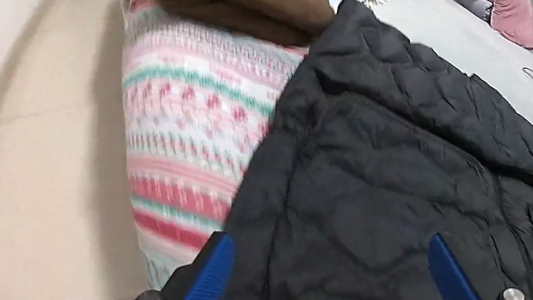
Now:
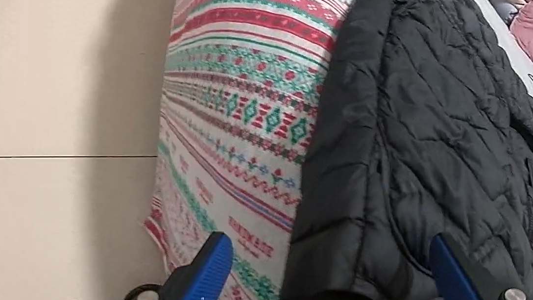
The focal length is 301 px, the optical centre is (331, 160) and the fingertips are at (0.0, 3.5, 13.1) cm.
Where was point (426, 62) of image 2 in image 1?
[346, 200]
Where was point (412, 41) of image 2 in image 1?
[326, 181]
